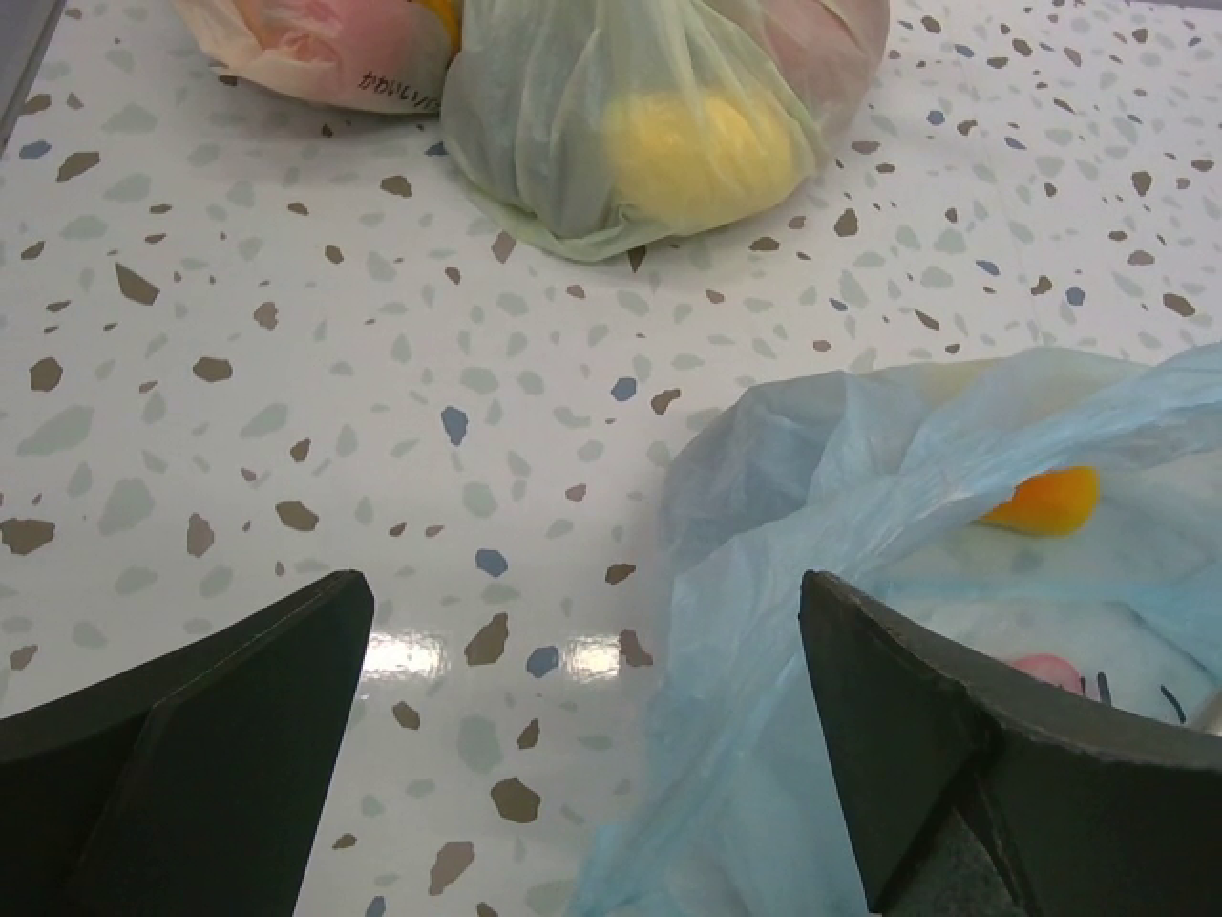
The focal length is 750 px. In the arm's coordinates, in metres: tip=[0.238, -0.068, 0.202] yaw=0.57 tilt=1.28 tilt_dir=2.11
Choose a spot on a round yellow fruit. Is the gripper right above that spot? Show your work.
Round yellow fruit: pixel (701, 161)
Spot straight below the gripper: (554, 708)
Offset right in the picture ≈ 0.059 m
Offset up in the picture ≈ 0.239 m
Picture right, in the arm's axes = (cos(yaw), sin(yaw)) = (cos(0.57), sin(0.57)) = (0.842, 0.540)
Picture up, in the arm's axes = (-sin(yaw), cos(yaw)) = (-0.540, 0.842)
Move = offset right × picture right + offset up × picture up = 0.059 × (0.842, 0.540) + 0.239 × (-0.540, 0.842) = (-0.079, 0.233) m
New position = tip + move = (0.238, -0.068) + (-0.079, 0.233) = (0.159, 0.165) m
Length of the move = √((-0.079)² + 0.233²) = 0.246 m
Lined up (within 0.02 m)? 0.246 ≥ 0.02, so no
